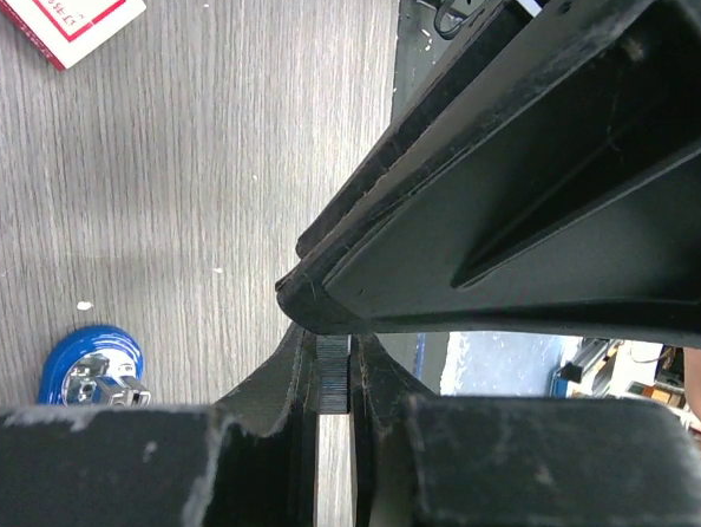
[request] Work out how far pixel (112, 192) is from pixel (302, 30). [m]
[reply] About 0.126 metres
[request] Depth estimate for pixel (112, 192), please. [m]
[reply] About 0.181 metres
[request] What's the camera's distance to pixel (177, 32) in m?
[reply] About 0.188 metres
[request] How far back is pixel (166, 238) relative to pixel (668, 336), as seen by the camera in m?
[reply] About 0.118 metres
